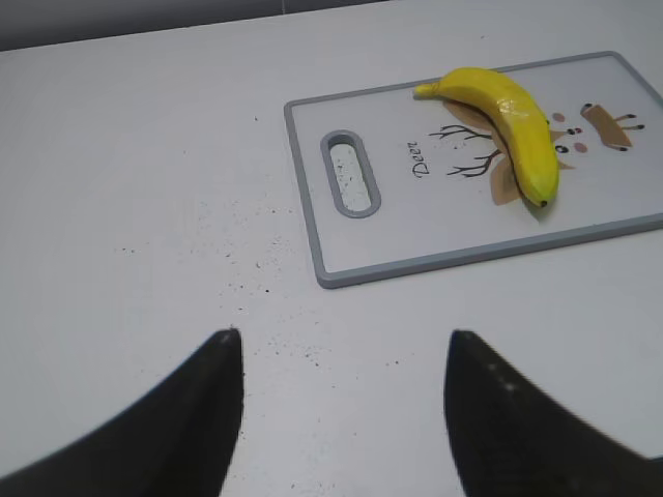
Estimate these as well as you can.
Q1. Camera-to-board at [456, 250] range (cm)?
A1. Looking through the camera, the board at [456, 250] is about 40.2 cm away.

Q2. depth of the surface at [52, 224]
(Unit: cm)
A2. The depth of the surface at [52, 224] is 44.3 cm.

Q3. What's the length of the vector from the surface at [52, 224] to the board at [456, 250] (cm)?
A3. A string stretched from the surface at [52, 224] to the board at [456, 250] would measure 34.3 cm.

